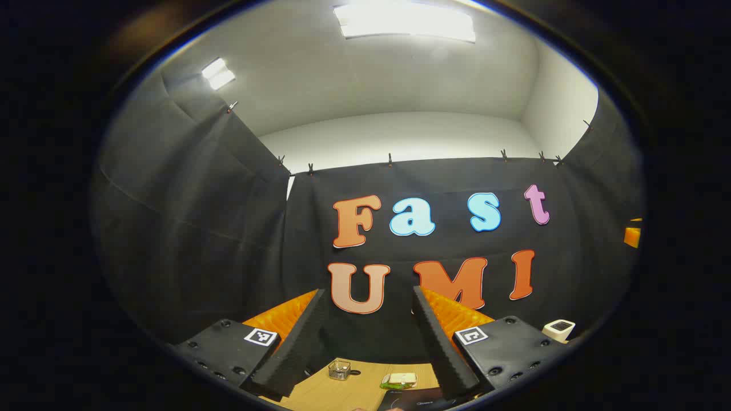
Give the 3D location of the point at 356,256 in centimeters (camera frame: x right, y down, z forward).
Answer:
(-4.2, 26.9, 84.4)

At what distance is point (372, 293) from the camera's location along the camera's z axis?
29.47 inches

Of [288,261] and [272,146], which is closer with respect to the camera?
[288,261]

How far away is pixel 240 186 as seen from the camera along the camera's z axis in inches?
28.06

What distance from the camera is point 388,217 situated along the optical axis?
887mm

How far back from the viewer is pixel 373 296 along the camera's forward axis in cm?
74.3

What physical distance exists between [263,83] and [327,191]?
1513 millimetres

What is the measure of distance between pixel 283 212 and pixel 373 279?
687mm

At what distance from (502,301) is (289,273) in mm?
1092

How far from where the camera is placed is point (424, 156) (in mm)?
1455

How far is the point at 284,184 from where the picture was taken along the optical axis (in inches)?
42.65

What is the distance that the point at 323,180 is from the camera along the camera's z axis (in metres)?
1.089

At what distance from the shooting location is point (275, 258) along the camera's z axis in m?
0.873

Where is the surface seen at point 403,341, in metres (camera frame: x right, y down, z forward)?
(0.180, 0.710, 0.615)

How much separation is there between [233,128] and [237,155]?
0.540ft

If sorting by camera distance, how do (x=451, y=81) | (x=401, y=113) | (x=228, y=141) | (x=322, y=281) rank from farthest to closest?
(x=401, y=113) → (x=451, y=81) → (x=322, y=281) → (x=228, y=141)

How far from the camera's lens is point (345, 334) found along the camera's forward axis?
2.257 ft

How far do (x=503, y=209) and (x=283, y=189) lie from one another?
1271 mm

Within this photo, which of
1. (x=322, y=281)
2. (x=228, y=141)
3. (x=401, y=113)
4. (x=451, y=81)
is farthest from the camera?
(x=401, y=113)

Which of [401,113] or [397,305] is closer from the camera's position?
[397,305]

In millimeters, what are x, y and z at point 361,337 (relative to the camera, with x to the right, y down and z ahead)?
(-17, 710, 669)

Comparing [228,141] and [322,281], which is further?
[322,281]

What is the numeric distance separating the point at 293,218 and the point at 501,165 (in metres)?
1.286
